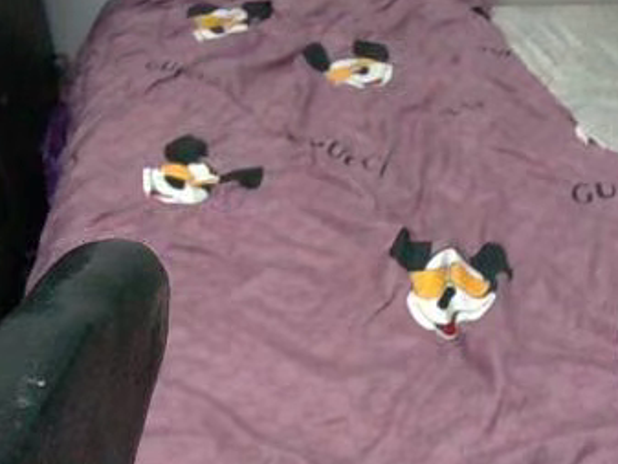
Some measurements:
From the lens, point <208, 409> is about 0.538 metres away.
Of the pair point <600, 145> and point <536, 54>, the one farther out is point <536, 54>.
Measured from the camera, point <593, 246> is 0.672 metres away.
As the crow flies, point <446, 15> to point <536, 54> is 0.149 metres.
